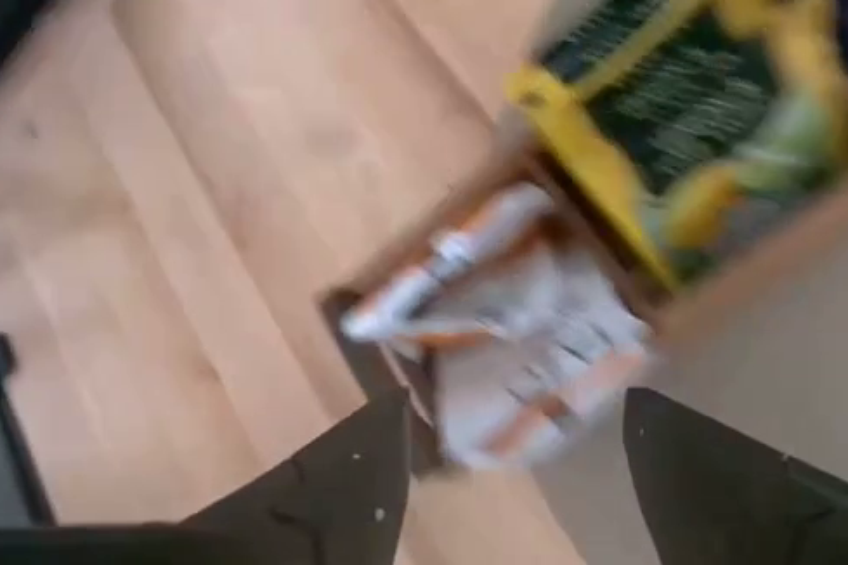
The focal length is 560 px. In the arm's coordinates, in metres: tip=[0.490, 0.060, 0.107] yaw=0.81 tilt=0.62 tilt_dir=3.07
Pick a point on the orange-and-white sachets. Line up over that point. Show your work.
Orange-and-white sachets: pixel (510, 347)
Going straight down, the gripper lands at: (580, 402)
Gap right in the picture: about -0.019 m
Gap up in the picture: about 0.015 m
Picture right, in the arm's axes = (cos(yaw), sin(yaw)) = (cos(0.81), sin(0.81)) = (0.689, 0.724)
Picture up, in the arm's axes = (-sin(yaw), cos(yaw)) = (-0.724, 0.689)
Move = gap right * picture right + gap up * picture up = -0.019 * (0.689, 0.724) + 0.015 * (-0.724, 0.689) = (-0.024, -0.003) m
Target = tip + move = (0.490, 0.060) + (-0.024, -0.003) = (0.466, 0.057) m
Distance to move = sqrt((-0.024)^2 + (-0.003)^2) = 0.024 m
Lined up to begin with (within 0.02 m)? 0.024 >= 0.02, so no
